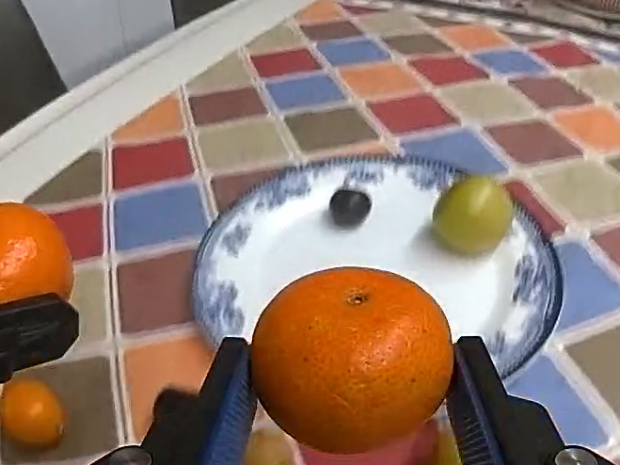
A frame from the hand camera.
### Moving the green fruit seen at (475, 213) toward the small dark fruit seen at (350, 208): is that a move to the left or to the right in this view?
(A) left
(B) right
(A) left

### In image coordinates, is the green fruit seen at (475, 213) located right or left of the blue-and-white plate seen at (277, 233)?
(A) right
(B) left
(A) right

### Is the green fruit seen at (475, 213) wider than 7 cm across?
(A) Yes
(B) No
(B) No

